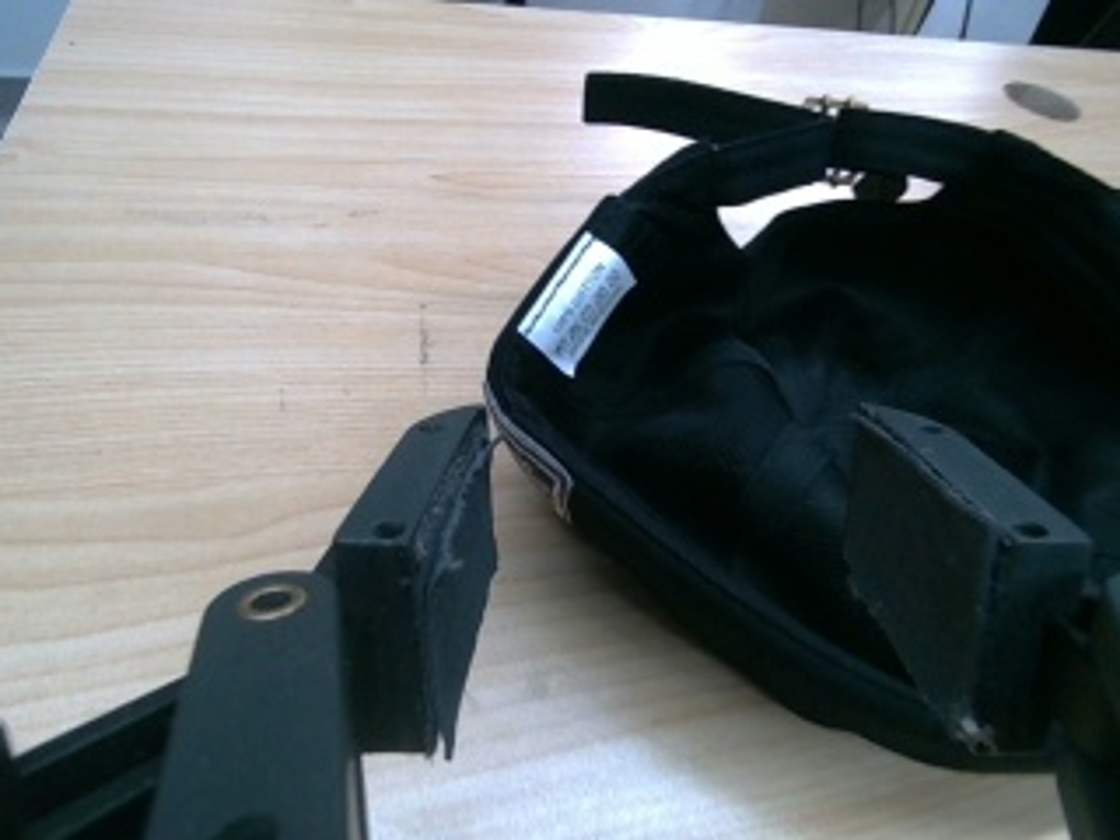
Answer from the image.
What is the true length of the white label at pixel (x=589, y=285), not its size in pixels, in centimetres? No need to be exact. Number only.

3

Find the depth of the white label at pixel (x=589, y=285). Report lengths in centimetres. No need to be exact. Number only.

18

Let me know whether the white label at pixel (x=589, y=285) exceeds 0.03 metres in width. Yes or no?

No

